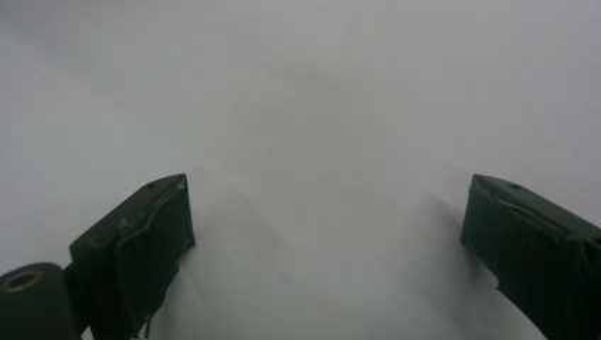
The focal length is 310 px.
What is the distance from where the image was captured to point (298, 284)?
10.8cm

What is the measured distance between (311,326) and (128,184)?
8.7cm

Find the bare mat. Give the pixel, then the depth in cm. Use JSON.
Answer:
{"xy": [326, 240], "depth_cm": 11.5}

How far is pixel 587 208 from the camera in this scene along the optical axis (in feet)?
0.391

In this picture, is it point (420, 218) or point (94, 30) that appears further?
point (94, 30)

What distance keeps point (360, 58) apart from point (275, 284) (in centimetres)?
10.8

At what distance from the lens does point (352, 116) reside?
0.444ft

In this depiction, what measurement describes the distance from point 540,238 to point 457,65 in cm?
10.7

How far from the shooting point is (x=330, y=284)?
0.355ft

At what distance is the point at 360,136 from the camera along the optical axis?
132 millimetres

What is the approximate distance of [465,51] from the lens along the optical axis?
5.89 inches

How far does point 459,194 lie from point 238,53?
118 millimetres

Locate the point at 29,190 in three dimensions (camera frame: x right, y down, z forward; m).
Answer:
(-0.105, 0.008, 0.119)

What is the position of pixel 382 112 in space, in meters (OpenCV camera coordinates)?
(0.036, -0.025, 0.136)

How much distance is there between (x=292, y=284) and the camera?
0.108 meters

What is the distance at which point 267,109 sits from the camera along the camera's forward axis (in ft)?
0.449

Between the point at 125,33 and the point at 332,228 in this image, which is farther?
the point at 125,33
